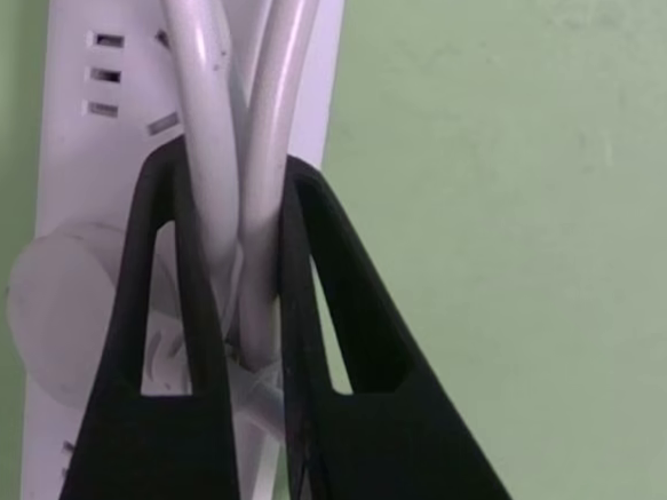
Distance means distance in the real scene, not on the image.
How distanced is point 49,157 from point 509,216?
0.352 ft

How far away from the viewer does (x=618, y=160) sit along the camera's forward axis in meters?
0.18

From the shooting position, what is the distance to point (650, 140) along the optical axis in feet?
0.60

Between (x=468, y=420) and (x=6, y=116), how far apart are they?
0.14 m

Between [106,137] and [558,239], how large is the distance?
0.11 meters

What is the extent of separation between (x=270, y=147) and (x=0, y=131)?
0.08m

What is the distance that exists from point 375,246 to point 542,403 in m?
0.06

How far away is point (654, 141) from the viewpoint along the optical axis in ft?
0.60

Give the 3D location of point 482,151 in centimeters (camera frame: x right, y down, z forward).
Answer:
(3.3, -2.3, 18.0)

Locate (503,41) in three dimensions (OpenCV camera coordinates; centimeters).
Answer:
(3.7, -4.7, 17.4)

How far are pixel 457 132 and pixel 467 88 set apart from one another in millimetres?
10

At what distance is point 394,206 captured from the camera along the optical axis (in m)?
0.18

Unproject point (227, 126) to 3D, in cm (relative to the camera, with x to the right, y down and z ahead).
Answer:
(-1.8, -2.0, 12.0)

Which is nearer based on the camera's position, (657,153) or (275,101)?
(275,101)

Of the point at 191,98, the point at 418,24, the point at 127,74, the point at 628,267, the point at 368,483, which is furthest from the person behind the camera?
the point at 628,267

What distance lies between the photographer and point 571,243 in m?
0.19

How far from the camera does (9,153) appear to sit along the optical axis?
165 mm

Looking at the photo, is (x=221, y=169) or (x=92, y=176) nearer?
(x=221, y=169)

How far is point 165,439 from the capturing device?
86mm

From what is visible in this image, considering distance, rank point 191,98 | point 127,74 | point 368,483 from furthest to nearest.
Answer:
point 127,74
point 191,98
point 368,483

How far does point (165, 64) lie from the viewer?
14.2 cm

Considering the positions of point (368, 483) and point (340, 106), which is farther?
point (340, 106)

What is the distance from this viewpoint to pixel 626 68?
0.18 m
